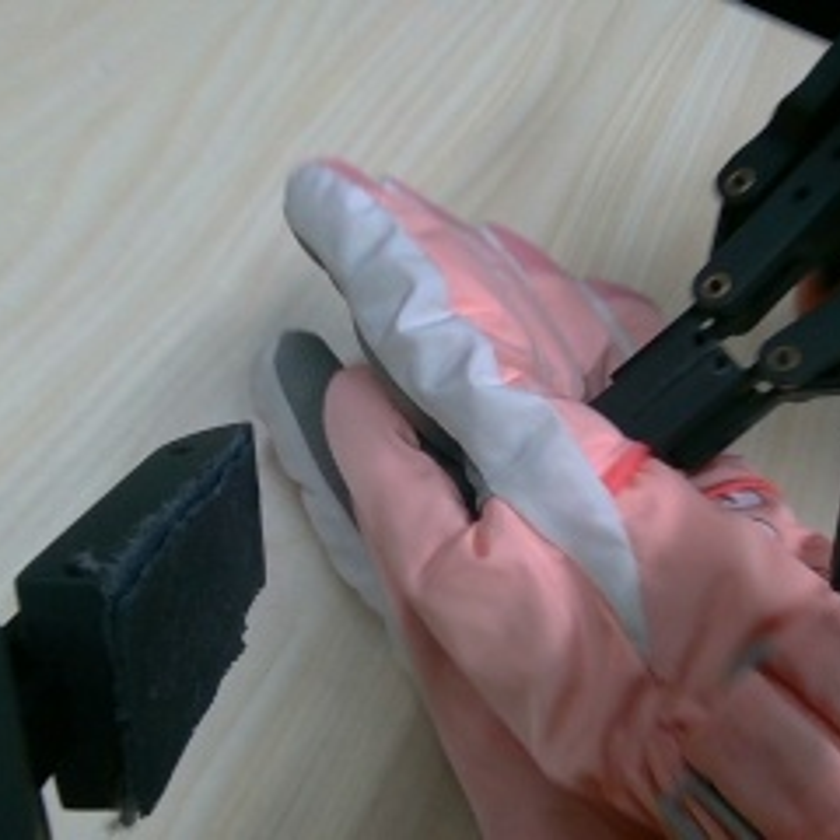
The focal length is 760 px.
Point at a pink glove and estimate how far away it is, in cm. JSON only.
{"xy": [670, 694], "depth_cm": 12.1}
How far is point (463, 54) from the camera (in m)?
0.31
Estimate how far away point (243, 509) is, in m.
0.09
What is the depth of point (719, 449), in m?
0.16
